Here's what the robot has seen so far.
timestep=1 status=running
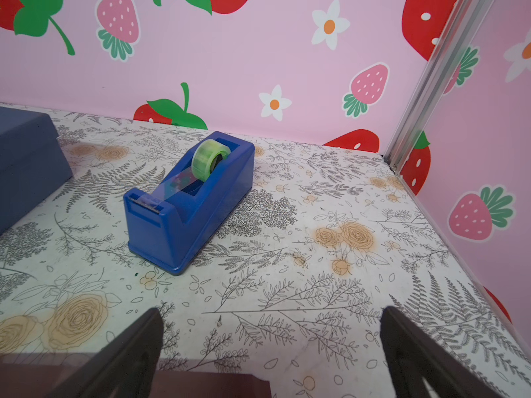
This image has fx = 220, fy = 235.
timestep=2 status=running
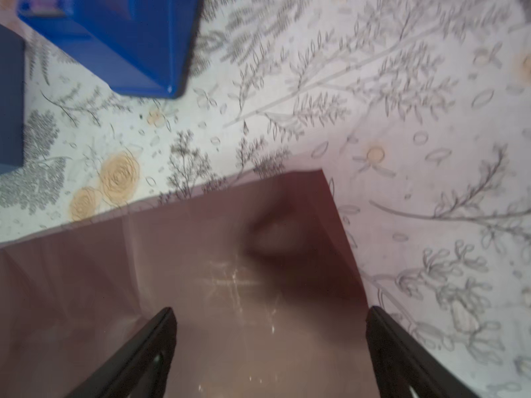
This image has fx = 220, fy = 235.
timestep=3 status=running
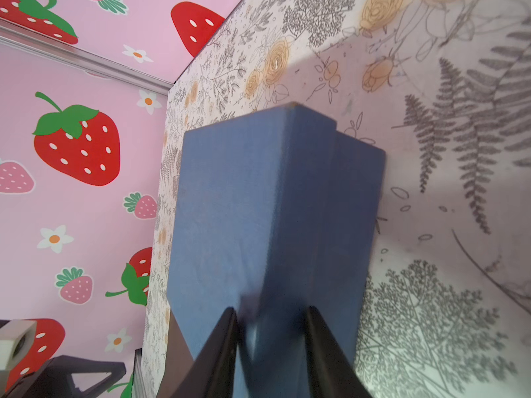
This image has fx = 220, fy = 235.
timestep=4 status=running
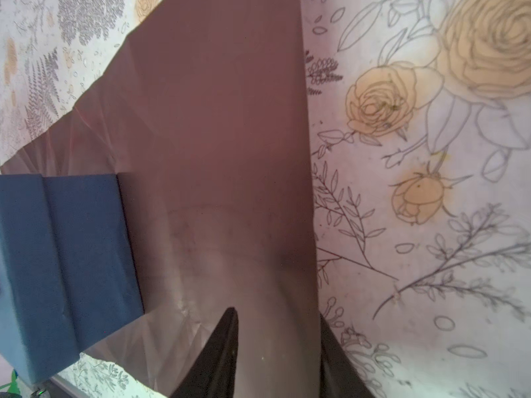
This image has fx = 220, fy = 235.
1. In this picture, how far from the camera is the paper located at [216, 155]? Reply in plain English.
From the viewpoint of this photo, the paper located at [216, 155] is 14.0 centimetres away.
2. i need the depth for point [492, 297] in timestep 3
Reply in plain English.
Looking through the camera, point [492, 297] in timestep 3 is about 8.6 centimetres away.
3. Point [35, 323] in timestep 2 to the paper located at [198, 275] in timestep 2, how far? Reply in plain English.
Straight-line distance, point [35, 323] in timestep 2 to the paper located at [198, 275] in timestep 2: 15.8 centimetres.
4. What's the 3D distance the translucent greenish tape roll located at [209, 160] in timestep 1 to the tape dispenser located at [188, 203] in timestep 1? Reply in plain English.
Between the translucent greenish tape roll located at [209, 160] in timestep 1 and the tape dispenser located at [188, 203] in timestep 1, the distance is 4.6 centimetres.
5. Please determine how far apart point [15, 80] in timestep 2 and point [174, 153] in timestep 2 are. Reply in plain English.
Between point [15, 80] in timestep 2 and point [174, 153] in timestep 2, the distance is 19.7 centimetres.
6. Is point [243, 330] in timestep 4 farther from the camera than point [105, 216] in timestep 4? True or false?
false
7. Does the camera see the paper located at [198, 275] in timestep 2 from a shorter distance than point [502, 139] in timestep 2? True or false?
false
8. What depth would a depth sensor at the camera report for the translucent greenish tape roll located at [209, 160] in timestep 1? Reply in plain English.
The picture puts the translucent greenish tape roll located at [209, 160] in timestep 1 at a depth of 22.5 centimetres.
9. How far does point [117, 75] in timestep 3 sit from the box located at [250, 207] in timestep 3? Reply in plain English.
The distance from the box located at [250, 207] in timestep 3 to point [117, 75] in timestep 3 is 68.3 centimetres.
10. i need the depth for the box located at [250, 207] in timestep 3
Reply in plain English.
The z-distance from the camera to the box located at [250, 207] in timestep 3 is 9.3 centimetres.
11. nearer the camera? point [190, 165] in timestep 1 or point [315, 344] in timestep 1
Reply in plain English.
Between point [190, 165] in timestep 1 and point [315, 344] in timestep 1, the one that comes first in depth is point [315, 344] in timestep 1.
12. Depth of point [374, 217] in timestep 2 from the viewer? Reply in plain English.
Point [374, 217] in timestep 2 lies at roughly 11.6 centimetres from the camera.
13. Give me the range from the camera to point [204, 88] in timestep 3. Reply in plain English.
The picture puts point [204, 88] in timestep 3 at a depth of 38.1 centimetres.
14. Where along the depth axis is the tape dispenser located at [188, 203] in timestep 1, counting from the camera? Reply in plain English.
The estimated depth of the tape dispenser located at [188, 203] in timestep 1 from the camera is 21.0 centimetres.
